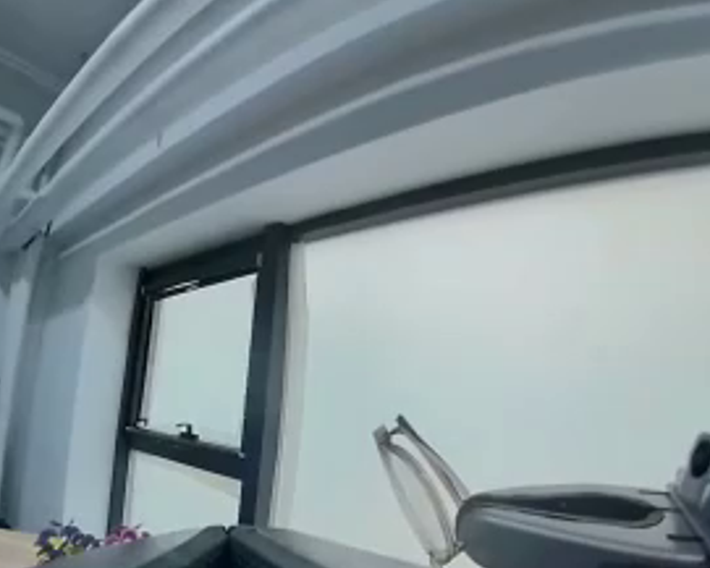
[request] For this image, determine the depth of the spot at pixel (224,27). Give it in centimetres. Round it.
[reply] 92 cm.
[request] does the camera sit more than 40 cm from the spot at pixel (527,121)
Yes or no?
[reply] Yes.
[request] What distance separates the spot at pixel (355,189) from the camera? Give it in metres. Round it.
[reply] 1.28 m.
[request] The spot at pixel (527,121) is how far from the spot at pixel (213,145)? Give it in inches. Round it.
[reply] 39 in.
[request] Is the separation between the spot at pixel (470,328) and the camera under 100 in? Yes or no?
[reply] Yes.
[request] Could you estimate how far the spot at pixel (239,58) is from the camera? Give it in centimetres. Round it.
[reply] 96 cm.
